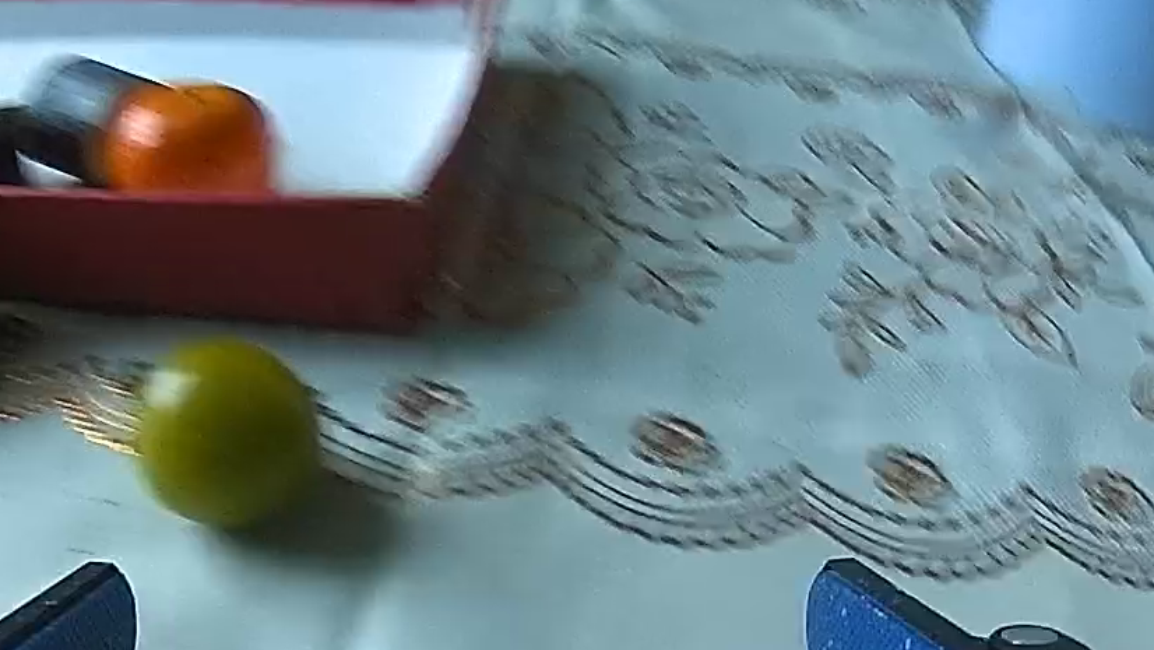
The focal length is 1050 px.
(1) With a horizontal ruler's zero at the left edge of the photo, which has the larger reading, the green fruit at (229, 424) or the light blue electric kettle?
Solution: the light blue electric kettle
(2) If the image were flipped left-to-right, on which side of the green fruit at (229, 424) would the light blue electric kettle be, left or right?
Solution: left
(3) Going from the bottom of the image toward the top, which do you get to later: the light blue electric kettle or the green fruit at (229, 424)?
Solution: the light blue electric kettle
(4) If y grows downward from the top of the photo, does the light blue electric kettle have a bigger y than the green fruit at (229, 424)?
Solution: no
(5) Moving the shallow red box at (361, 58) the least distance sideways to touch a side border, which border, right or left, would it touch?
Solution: left
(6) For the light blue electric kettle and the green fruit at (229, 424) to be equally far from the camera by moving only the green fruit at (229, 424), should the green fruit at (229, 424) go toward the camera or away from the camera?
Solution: away from the camera
